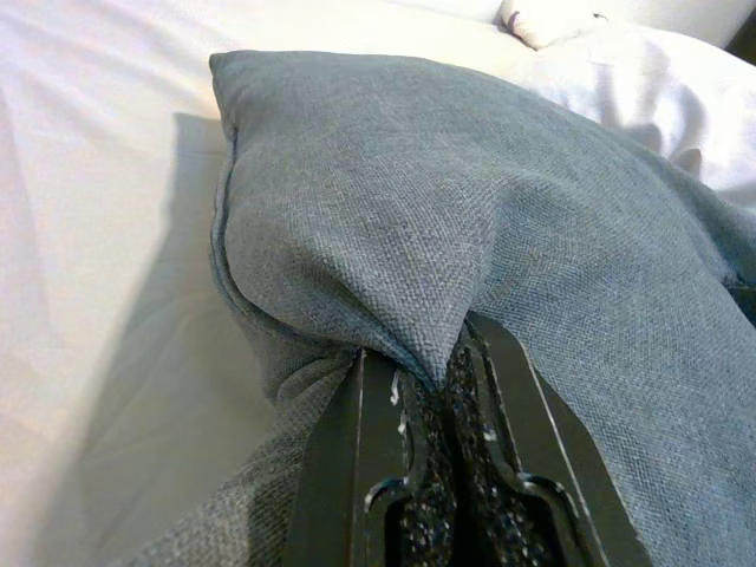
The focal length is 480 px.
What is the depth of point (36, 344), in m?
0.229
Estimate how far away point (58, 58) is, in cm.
39.8
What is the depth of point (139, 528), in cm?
19.3
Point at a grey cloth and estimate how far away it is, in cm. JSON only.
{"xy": [399, 194], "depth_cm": 10.4}
